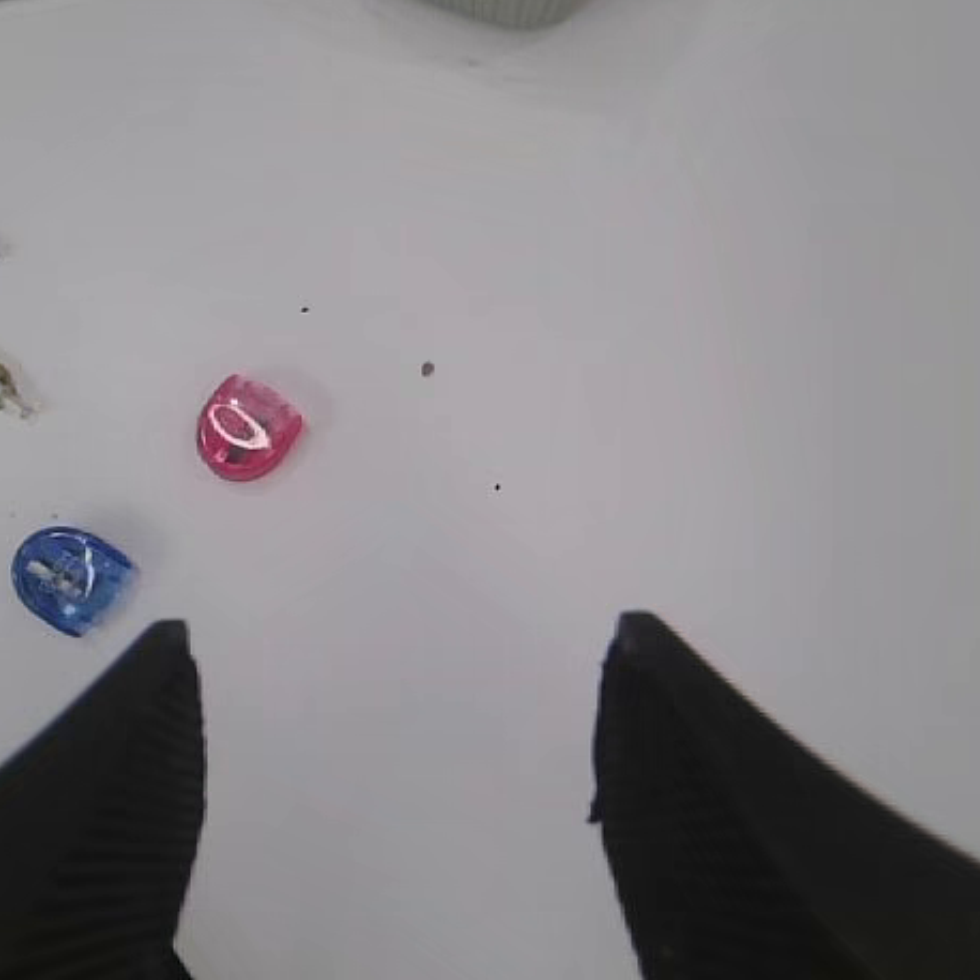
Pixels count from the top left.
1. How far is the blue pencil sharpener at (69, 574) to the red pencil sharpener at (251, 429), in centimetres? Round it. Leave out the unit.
9
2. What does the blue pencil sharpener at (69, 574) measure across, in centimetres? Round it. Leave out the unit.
4
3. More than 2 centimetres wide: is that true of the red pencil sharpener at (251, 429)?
yes
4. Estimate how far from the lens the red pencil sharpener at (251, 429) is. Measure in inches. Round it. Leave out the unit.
17
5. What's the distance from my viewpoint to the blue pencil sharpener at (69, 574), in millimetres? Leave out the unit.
408
